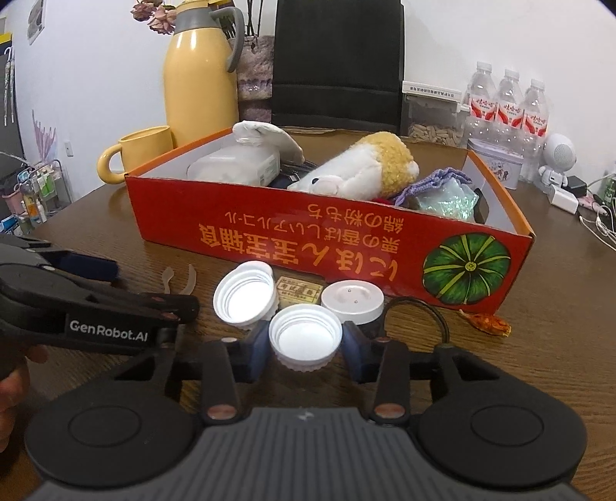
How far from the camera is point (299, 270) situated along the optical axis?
21.2 cm

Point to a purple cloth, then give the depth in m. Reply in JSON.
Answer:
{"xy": [435, 185], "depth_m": 0.231}

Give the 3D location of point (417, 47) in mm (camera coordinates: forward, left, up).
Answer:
(450, -229, 436)

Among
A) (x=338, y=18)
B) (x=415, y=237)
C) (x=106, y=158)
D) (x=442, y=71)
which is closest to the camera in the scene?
(x=415, y=237)

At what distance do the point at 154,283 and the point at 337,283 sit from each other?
146 millimetres

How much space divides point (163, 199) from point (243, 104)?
0.434m

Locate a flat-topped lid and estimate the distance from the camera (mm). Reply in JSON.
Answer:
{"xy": [352, 301], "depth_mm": 178}

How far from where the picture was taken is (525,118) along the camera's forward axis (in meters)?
0.396

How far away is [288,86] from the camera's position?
0.500 meters

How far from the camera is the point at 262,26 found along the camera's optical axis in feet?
1.689

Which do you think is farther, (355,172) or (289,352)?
(355,172)

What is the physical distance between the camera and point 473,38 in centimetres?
38.5

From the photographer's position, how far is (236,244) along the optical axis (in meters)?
0.217

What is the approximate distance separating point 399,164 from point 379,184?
26mm

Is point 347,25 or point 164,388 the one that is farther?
point 347,25

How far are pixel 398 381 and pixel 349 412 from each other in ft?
0.065

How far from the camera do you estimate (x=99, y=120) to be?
0.885m

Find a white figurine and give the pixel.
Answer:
(556, 162)

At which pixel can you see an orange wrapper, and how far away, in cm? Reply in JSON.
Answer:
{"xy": [489, 321], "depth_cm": 16.3}

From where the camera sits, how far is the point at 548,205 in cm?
37.4

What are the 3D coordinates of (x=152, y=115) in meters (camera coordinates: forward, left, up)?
(0.783, 0.521, 0.477)
